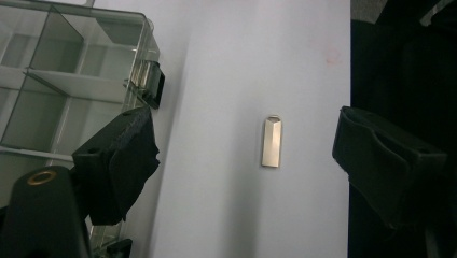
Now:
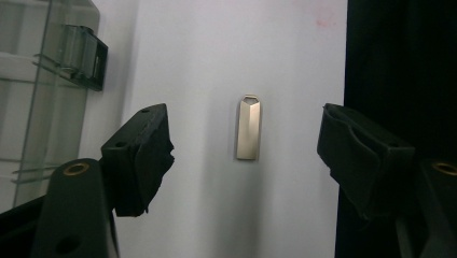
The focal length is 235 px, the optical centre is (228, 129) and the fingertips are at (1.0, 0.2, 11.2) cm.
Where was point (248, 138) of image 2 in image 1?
[271, 149]
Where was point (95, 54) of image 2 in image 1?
[159, 81]
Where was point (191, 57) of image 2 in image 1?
[226, 85]
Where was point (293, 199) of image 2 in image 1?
[310, 202]
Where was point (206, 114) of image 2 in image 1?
[237, 129]
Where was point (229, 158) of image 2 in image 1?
[255, 165]
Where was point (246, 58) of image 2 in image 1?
[270, 87]
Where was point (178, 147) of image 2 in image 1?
[214, 156]
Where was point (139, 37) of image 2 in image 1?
[187, 69]
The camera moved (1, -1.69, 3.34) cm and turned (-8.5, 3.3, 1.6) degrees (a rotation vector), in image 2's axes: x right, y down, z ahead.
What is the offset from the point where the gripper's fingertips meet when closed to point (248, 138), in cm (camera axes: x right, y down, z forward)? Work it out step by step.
Same point in image 1: (271, 149)
Lens distortion: small
With the camera's turn undone = (271, 149) rotated by (8.5, -3.3, -1.6) degrees = (257, 113)
Shift in y = 113 - 138 = -25 px
Pixels from centre = 113 - 129 = -16 px
Depth = (focal length * move down - pixels from centre * move ahead) / shift = (235 * (-1.69) - (-16) * 3.34) / (-25) = (-397.15 - (-53.44)) / (-25) = -343.71 / (-25) = 13.7 cm
Right of the camera = (x - centre x) * depth / focal length = (248 - 228) * 13.7 / 235 = 1.2 cm
Down from the camera = (y - centre y) * depth / focal length = (138 - 129) * 13.7 / 235 = 0.5 cm
From the fingertips = (right, down, depth) - fingertips = (1.2, 0.5, 13.7) - (1.0, 0.2, 11.2) = (0.2, 0.3, 2.5) cm
Between the fingers? no
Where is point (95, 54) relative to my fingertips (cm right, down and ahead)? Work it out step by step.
Same point in image 1: (159, 81)
Lens distortion: small
With the camera's turn undone = (159, 81) rotated by (8.5, -3.3, -1.6) degrees = (139, 44)
Shift in x = 139 - 95 = 44 px
Pixels from centre = 139 - 228 = -89 px
Depth = (focal length * move right - pixels from centre * move ahead) / shift = (235 * 1 - (-89) * 3.34) / 44 = (235 - (-297.26)) / 44 = 532.26 / 44 = 12.1 cm
Right of the camera = (x - centre x) * depth / focal length = (95 - 228) * 12.1 / 235 = -6.8 cm
Down from the camera = (y - centre y) * depth / focal length = (54 - 129) * 12.1 / 235 = -3.9 cm
From the fingertips = (right, down, depth) - fingertips = (-6.8, -3.9, 12.1) - (1.0, 0.2, 11.2) = (-7.8, -4.1, 0.9) cm
Between the fingers? no
